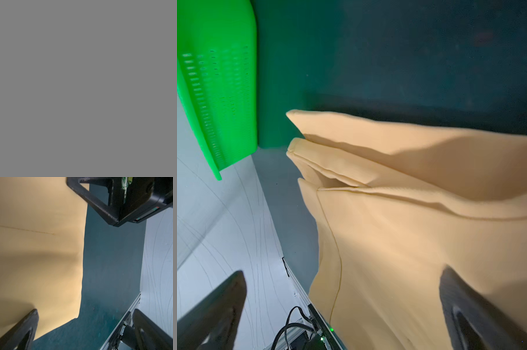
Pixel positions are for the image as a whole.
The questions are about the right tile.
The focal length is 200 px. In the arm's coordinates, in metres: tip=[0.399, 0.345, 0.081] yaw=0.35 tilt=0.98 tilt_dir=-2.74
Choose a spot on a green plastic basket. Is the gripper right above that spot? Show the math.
Green plastic basket: pixel (215, 76)
Where the gripper would land: (399, 240)
Error right in the image ≈ -0.238 m
Error up in the image ≈ 0.068 m
Image right, in the arm's axes = (cos(yaw), sin(yaw)) = (cos(0.35), sin(0.35)) = (0.939, 0.343)
Image up, in the arm's axes = (-sin(yaw), cos(yaw)) = (-0.343, 0.939)
Move = error right × image right + error up × image up = -0.238 × (0.939, 0.343) + 0.068 × (-0.343, 0.939) = (-0.247, -0.018) m
Target = tip + move = (0.399, 0.345) + (-0.247, -0.018) = (0.152, 0.327) m
Distance to move = √((-0.247)² + (-0.018)²) = 0.248 m
Lined up (within 0.02 m)? 0.248 ≥ 0.02, so no
